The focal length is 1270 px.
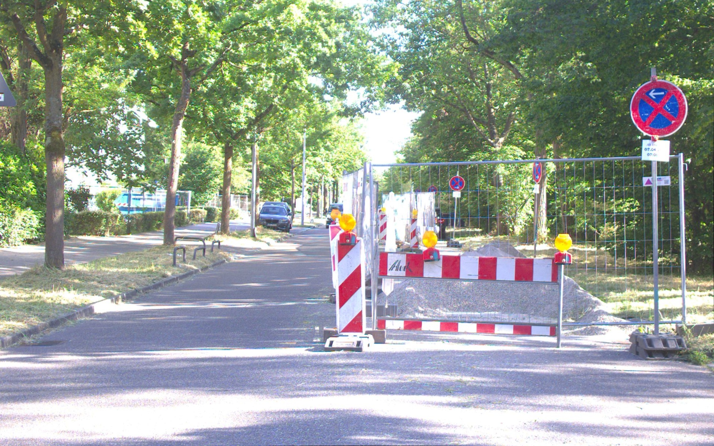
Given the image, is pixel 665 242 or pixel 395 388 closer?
pixel 395 388

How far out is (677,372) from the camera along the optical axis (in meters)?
12.2

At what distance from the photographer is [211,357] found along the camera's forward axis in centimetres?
1312

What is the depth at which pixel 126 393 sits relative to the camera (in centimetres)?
1062

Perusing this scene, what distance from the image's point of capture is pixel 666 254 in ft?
92.4

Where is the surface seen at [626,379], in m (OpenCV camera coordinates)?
(2.48, 1.46, 11.62)

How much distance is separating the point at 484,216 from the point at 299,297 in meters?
54.8

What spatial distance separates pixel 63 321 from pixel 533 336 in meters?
6.36

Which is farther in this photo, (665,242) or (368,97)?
(368,97)

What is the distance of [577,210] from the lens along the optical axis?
47.0 meters

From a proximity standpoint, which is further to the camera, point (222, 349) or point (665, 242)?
point (665, 242)

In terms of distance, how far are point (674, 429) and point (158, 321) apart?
32.0ft

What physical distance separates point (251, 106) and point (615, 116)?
19.7 metres

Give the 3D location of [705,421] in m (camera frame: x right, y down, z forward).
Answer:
(2.58, 1.48, 9.36)

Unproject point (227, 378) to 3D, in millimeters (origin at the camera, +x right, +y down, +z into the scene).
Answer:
(-1152, 1435, 11524)

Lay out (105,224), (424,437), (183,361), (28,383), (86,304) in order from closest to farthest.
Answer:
(424,437) < (28,383) < (183,361) < (86,304) < (105,224)

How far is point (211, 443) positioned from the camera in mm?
8285

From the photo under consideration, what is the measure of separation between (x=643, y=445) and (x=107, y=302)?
12.5m

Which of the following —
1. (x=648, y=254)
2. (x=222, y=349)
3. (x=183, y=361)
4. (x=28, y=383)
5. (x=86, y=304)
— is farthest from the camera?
(x=648, y=254)

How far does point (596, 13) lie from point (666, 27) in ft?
4.29

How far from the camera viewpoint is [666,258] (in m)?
27.3

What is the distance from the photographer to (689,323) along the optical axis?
49.6ft

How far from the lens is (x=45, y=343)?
15024 millimetres
